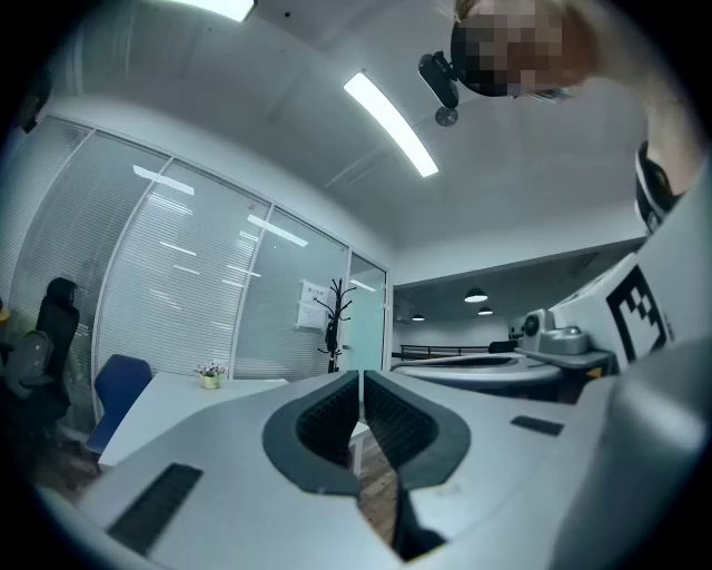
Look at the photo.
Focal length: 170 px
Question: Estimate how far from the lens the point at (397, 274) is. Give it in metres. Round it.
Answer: Roughly 2.78 metres

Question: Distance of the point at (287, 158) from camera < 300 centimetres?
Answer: Yes

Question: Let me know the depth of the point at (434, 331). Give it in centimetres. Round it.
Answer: Roughly 583 centimetres

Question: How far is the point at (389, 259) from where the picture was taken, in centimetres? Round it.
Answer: Roughly 283 centimetres

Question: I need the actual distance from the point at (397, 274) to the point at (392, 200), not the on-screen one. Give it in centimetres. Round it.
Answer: Roughly 134 centimetres

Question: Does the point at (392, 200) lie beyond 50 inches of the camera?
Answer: Yes

